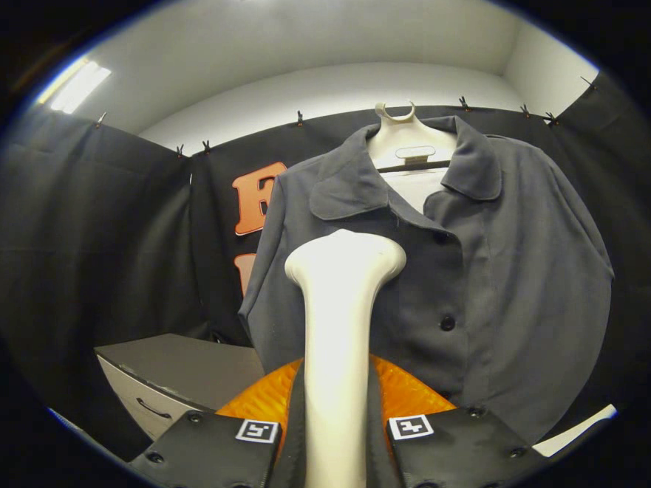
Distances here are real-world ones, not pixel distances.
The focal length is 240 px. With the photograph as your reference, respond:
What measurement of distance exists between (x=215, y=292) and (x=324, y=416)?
44.59 inches

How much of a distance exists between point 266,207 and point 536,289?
1004 millimetres

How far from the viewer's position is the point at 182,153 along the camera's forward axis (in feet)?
4.02

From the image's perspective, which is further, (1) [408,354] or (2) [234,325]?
(2) [234,325]

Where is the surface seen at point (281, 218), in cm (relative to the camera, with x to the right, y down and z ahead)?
(-5.5, -3.6, 29.6)

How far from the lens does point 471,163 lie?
22.2 cm

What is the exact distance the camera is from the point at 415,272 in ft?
0.72

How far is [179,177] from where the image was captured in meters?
1.12

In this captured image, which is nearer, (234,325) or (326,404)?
(326,404)

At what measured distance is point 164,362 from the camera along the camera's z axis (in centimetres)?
39.3

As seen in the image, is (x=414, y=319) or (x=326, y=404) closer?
(x=326, y=404)

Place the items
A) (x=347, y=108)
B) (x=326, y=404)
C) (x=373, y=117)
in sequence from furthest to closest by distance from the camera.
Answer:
(x=347, y=108), (x=373, y=117), (x=326, y=404)

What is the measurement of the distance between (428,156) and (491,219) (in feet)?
0.38

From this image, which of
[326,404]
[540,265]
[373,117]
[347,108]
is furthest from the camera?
[347,108]

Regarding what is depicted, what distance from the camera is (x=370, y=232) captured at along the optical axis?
9.72 inches

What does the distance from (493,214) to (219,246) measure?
1.12 m

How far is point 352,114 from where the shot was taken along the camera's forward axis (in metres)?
1.00

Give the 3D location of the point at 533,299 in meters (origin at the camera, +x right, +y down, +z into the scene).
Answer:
(0.212, 0.061, 0.173)

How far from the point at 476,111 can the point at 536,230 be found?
1.04 metres

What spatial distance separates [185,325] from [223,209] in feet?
2.20

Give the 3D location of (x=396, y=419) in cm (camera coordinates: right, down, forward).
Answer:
(2.4, 6.9, 5.9)

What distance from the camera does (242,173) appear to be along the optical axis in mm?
1109

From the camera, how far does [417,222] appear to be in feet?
0.69
